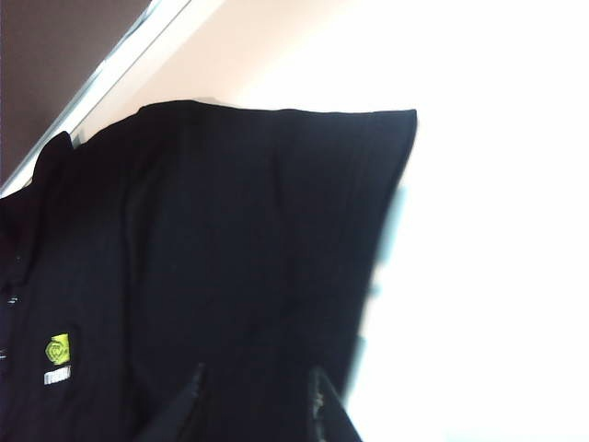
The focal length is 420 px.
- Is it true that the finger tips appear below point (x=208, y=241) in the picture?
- Yes.
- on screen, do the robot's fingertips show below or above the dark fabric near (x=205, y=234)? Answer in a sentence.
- The robot's fingertips appear below the dark fabric near (x=205, y=234) in the photo.
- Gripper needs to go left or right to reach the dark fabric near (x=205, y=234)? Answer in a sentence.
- To line up with the dark fabric near (x=205, y=234), the gripper must shift left.
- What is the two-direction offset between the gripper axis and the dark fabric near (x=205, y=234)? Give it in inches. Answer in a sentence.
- The sideways and vertical offset from the gripper's axis to the dark fabric near (x=205, y=234) is 1.6 in to the left and 1.3 in down.
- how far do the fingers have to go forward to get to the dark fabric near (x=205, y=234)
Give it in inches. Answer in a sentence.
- The forward offset of the dark fabric near (x=205, y=234) from the gripper's fingertips along the gripper's pointing direction is 4.3 in.
